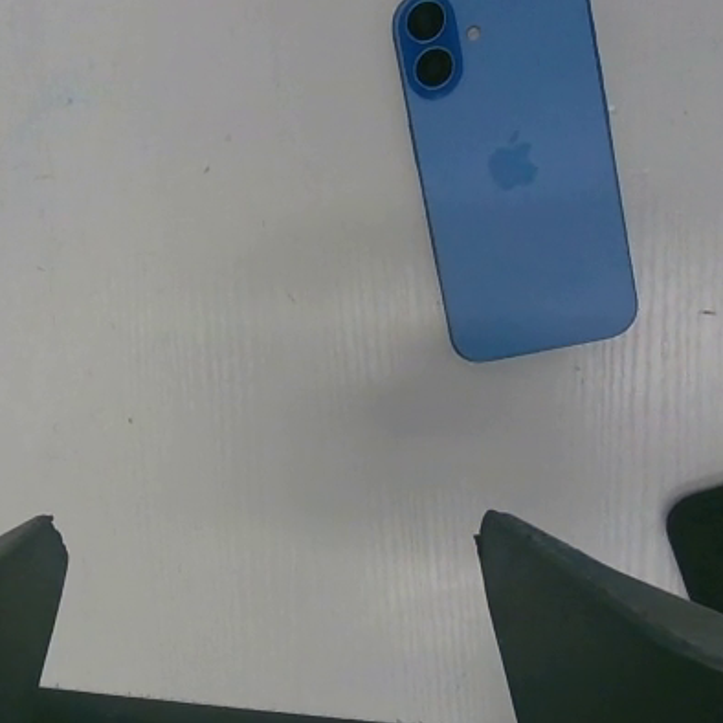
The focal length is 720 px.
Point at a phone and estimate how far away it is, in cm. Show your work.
Position in the image: (501, 70)
Opposite edges: (421, 182), (611, 149)
Size in pixels = sqrt((611 - 421)^2 + (182 - 149)^2) = 193 px
True size: about 7.0 cm
Depth = focal length * true size / size in pixels = 720 * 7.0 / 193 = 26.1 cm
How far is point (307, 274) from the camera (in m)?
0.311
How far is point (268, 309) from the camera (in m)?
0.320
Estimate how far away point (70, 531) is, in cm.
37.1
